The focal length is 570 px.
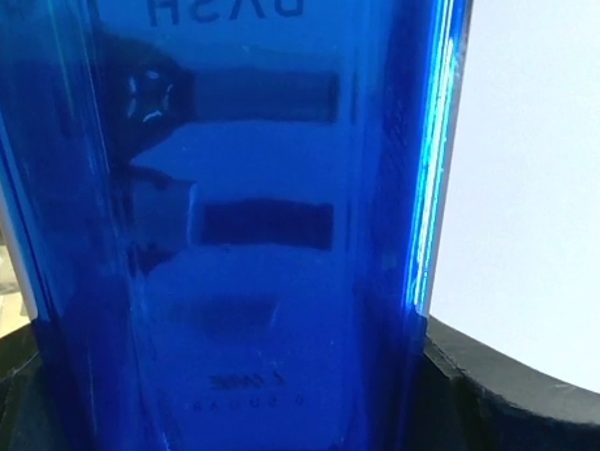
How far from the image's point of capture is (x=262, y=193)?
0.241ft

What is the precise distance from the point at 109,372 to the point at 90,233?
0.02 m

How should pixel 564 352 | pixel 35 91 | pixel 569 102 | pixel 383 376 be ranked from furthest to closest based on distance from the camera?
pixel 564 352 → pixel 569 102 → pixel 383 376 → pixel 35 91

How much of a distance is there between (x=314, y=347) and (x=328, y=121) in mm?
34

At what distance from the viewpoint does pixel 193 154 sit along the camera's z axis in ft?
0.23

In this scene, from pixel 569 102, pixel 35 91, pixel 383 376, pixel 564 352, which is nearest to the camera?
pixel 35 91

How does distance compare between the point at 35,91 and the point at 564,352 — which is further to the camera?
the point at 564,352

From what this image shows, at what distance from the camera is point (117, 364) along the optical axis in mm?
83

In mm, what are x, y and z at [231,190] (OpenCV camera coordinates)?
(-9, -4, 73)

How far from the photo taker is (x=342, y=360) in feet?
0.28

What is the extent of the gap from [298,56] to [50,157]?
3.3cm

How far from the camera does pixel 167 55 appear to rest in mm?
64

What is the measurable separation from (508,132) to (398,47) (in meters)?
0.60

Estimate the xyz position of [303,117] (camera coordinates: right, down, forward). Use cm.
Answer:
(0.0, -1.3, 6.9)

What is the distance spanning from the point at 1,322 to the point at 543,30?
0.59 meters

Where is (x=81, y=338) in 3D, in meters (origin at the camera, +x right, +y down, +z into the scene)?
(-0.033, 0.017, 0.081)

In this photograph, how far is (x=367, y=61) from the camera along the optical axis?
6.7 centimetres

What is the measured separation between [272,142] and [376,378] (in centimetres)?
4.3

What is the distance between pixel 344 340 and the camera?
86mm

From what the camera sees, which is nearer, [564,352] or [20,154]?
[20,154]

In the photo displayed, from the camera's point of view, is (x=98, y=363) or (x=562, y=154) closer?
(x=98, y=363)

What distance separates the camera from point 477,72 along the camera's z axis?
0.60 m

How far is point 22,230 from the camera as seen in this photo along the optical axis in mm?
73
